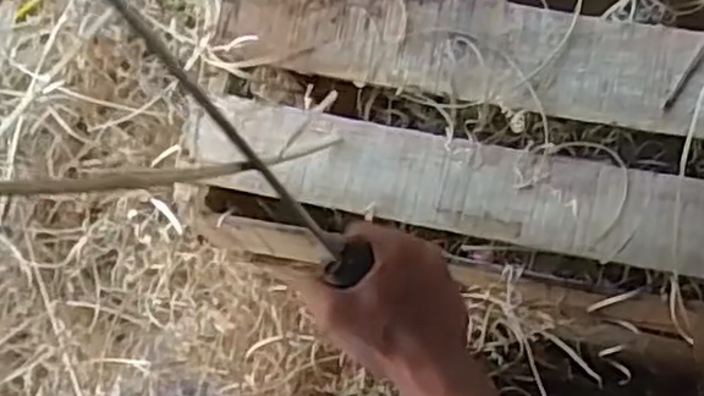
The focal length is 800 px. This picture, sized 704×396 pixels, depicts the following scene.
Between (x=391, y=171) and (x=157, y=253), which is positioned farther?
(x=157, y=253)

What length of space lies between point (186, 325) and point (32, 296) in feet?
0.906

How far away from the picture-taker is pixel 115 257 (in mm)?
978

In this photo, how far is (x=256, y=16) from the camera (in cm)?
70.5

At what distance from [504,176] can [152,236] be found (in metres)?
0.453

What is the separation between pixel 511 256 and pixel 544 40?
1.046 feet

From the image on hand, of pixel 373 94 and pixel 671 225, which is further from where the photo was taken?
pixel 373 94

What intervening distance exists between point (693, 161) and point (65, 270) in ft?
2.453

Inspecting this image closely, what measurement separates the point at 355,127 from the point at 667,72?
257 millimetres

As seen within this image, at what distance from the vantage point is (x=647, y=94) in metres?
0.617

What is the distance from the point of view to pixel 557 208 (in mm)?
619

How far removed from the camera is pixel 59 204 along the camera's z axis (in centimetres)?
101.3

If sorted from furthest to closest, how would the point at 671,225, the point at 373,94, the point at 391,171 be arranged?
the point at 373,94 > the point at 391,171 > the point at 671,225

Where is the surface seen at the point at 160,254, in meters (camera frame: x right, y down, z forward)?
(-0.210, 0.065, 0.928)

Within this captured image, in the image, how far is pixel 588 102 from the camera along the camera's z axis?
2.064 feet

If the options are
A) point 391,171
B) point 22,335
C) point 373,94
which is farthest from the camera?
point 22,335

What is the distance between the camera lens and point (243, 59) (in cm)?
70.4

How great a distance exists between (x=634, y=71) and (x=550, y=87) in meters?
0.067

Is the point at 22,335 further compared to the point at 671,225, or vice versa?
the point at 22,335

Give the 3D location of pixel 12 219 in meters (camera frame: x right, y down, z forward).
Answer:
(-0.400, 0.028, 1.016)

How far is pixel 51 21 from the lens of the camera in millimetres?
996

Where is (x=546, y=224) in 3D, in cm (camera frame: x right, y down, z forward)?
(15.5, 2.1, 62.1)

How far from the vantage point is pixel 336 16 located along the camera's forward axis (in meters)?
0.691
